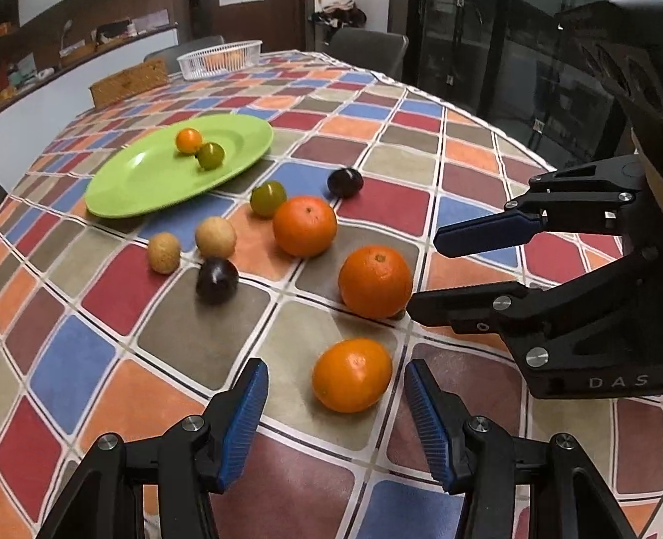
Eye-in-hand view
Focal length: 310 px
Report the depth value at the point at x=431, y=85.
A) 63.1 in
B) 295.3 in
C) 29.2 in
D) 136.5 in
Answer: A) 63.1 in
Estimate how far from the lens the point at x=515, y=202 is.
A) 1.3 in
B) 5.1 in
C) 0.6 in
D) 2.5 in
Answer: B) 5.1 in
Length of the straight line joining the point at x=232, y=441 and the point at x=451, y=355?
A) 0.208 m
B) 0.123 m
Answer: B) 0.123 m
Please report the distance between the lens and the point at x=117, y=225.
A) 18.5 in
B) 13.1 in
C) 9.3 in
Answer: C) 9.3 in
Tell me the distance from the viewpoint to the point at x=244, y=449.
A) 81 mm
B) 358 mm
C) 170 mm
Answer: A) 81 mm
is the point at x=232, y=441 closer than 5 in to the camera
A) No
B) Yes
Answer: B) Yes
